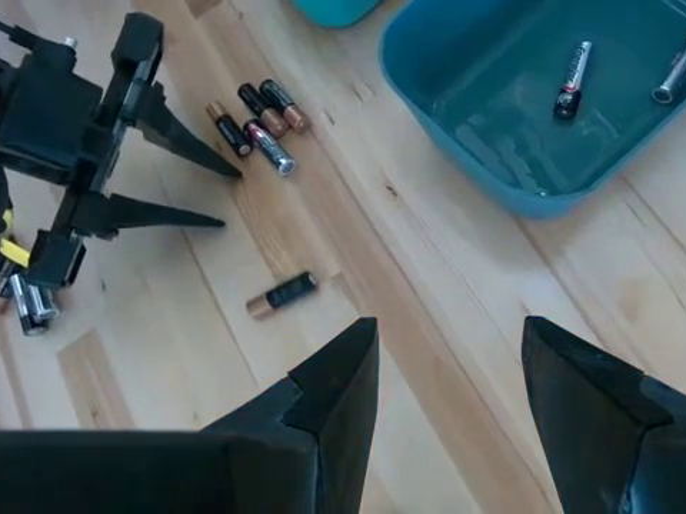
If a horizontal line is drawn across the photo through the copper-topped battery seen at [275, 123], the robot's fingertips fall below it.
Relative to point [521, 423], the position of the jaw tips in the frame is higher.
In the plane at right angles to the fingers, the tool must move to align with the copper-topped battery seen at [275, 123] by 10.5 centimeters left and 3.2 centimeters up.
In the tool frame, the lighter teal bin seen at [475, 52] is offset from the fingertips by 3.9 centimeters right, 8.0 centimeters up and 25.3 centimeters forward.
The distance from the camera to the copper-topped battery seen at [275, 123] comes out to 34.2 centimeters.
